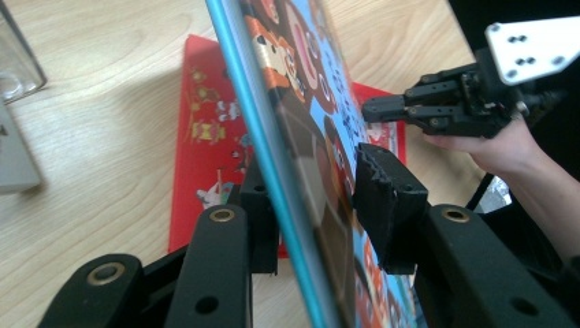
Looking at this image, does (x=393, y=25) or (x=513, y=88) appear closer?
(x=513, y=88)

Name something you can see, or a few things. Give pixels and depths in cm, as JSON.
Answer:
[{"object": "red book", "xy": [205, 129], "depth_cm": 23.0}]

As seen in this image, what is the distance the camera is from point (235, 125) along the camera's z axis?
242 millimetres

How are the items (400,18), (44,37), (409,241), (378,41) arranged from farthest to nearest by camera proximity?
(400,18) → (378,41) → (44,37) → (409,241)

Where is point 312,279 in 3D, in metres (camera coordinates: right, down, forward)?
(0.005, 0.027, 0.070)

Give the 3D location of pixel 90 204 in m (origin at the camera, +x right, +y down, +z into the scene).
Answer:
(-0.133, 0.027, 0.197)

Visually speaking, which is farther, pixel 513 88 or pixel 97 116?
pixel 513 88

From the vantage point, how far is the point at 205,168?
22.6 centimetres

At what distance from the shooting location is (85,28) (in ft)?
0.68

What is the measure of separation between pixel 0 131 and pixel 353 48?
310mm

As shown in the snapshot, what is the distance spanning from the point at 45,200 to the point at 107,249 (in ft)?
0.16

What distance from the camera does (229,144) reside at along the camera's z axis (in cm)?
23.7

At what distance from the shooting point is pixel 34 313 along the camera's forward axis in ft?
0.58

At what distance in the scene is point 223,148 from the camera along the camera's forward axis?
0.23 meters

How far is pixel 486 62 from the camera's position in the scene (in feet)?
0.85

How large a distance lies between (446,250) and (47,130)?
0.23 m

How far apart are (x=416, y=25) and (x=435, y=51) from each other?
0.05 m

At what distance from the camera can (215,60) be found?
0.24m
